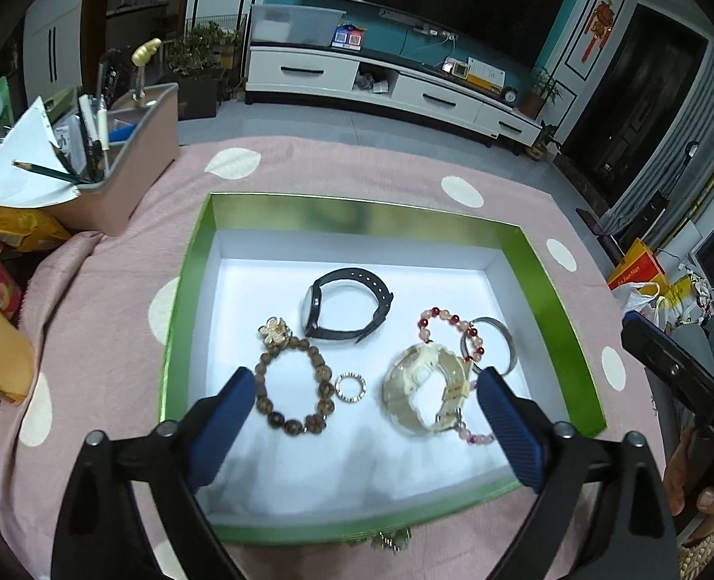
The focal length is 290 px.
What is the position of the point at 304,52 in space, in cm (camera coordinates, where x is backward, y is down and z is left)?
(-112.9, -124.1, 28.5)

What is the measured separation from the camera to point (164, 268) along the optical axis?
216 mm

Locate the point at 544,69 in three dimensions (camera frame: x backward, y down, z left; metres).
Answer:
(-1.374, -1.681, -1.406)

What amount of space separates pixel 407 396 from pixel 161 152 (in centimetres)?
36.4

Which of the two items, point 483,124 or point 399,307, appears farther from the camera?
point 483,124

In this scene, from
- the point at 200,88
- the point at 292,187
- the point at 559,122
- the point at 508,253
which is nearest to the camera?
the point at 508,253

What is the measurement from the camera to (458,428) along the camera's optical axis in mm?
195

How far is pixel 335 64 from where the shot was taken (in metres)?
1.223

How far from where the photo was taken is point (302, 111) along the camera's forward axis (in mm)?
1403

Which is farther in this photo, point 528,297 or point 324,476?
point 528,297

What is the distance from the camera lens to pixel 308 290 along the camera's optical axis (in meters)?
0.216

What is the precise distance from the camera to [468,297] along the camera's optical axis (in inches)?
10.88

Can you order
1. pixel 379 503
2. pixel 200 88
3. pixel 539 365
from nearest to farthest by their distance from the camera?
pixel 379 503 → pixel 539 365 → pixel 200 88

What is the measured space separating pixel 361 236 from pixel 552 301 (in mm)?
175

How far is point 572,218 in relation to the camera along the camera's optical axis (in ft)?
5.155

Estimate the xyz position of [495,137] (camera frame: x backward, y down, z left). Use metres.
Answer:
(-1.703, -1.089, -0.983)

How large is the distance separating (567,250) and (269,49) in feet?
5.218

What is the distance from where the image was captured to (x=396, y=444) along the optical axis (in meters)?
0.182

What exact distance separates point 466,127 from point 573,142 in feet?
4.603

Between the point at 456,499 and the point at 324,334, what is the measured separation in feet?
0.456

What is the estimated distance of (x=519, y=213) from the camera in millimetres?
417

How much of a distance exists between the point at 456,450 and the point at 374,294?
0.142 metres

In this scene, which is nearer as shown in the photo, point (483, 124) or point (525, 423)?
point (525, 423)
